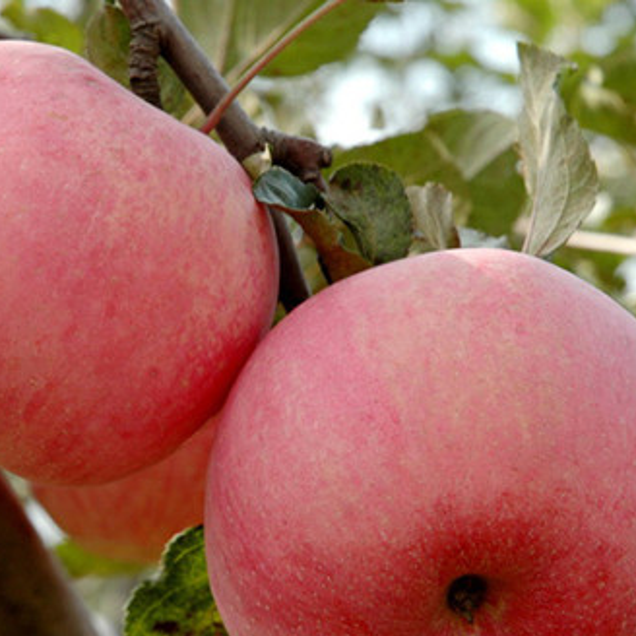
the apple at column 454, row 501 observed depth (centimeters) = 30.5
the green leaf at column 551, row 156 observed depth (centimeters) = 37.5
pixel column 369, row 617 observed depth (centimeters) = 31.5
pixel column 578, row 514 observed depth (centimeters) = 30.6
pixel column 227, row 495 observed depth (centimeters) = 32.8
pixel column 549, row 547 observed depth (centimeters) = 30.9
